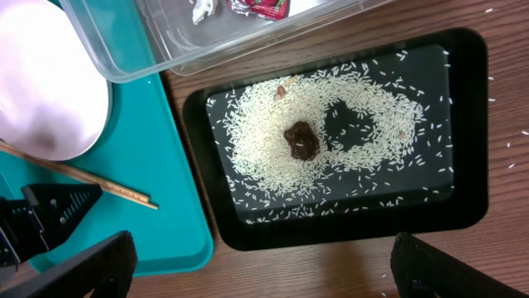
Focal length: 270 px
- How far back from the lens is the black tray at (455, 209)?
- around 28.5 cm
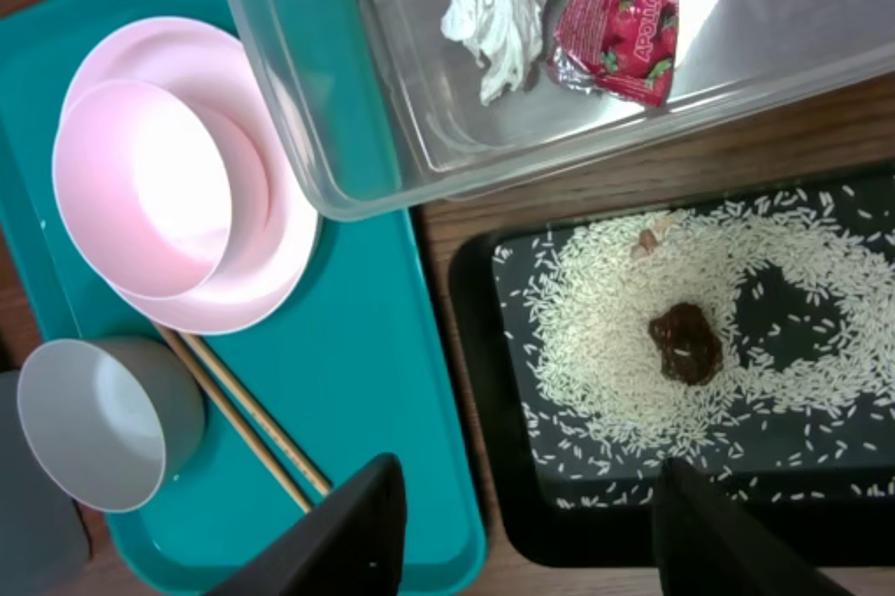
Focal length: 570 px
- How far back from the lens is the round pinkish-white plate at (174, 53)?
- around 33.1 cm
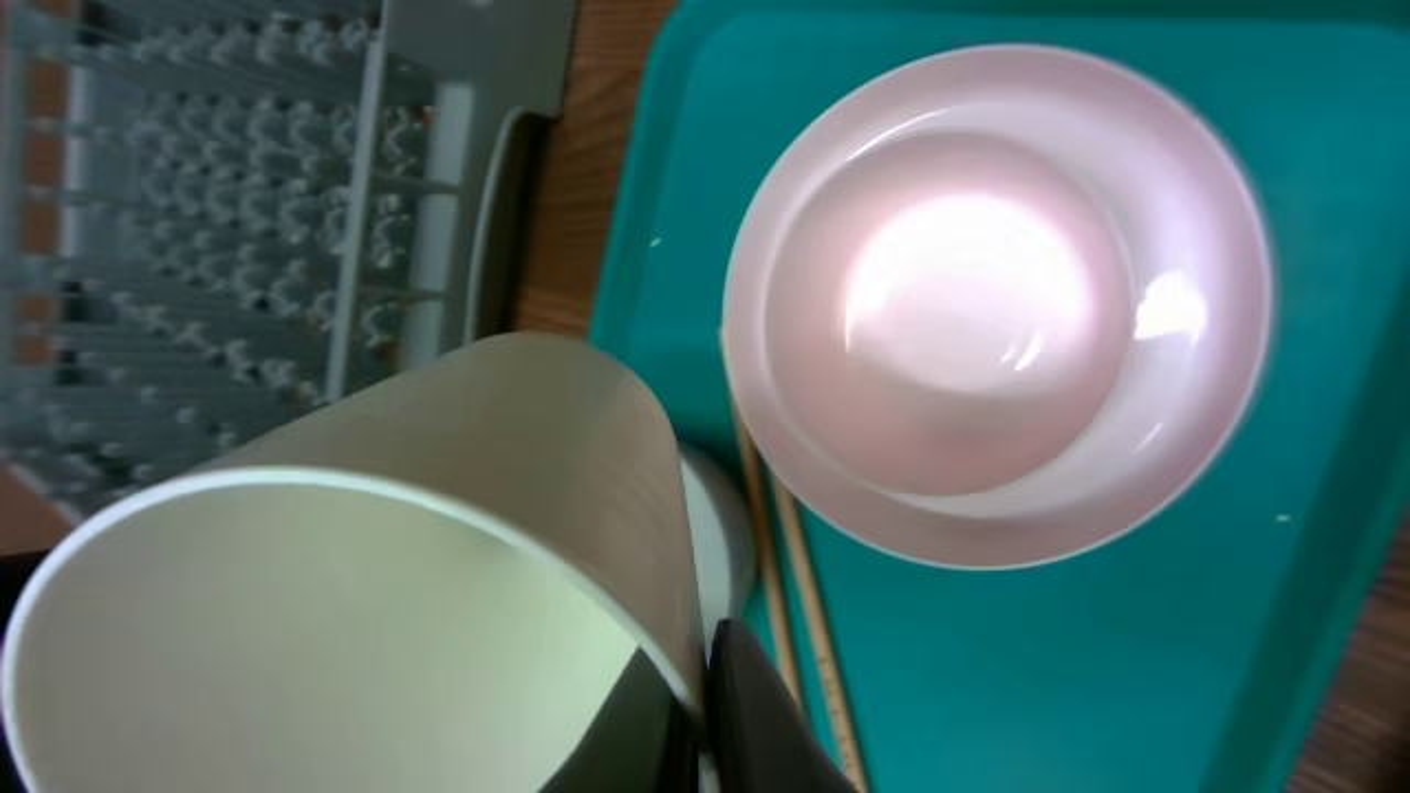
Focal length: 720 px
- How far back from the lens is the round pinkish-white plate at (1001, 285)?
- around 26.4 cm
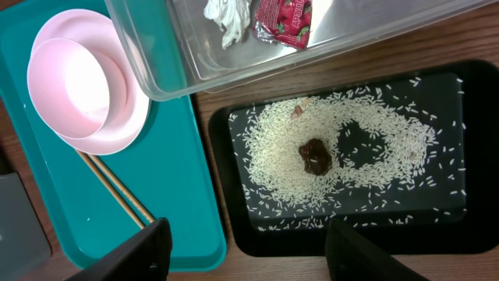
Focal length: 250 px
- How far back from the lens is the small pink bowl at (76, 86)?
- around 34.8 cm
